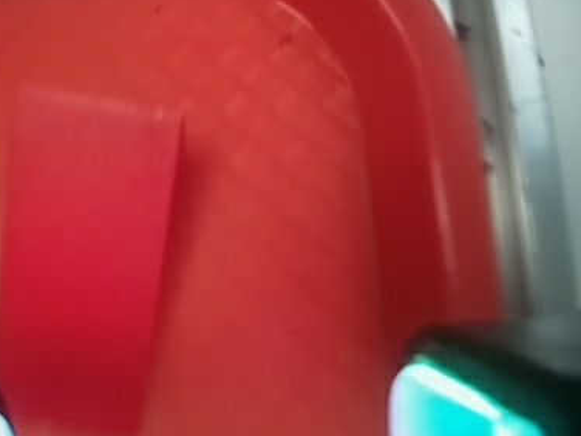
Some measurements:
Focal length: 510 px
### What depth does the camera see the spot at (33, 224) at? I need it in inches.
3.6 inches

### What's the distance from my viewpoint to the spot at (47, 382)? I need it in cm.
9.6 centimeters

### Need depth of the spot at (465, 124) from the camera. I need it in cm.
10.6 centimeters

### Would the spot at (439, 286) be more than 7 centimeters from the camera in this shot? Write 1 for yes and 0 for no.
1

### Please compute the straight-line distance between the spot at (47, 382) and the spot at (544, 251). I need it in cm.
10.7 centimeters

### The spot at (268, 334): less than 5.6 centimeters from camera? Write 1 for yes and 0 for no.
0

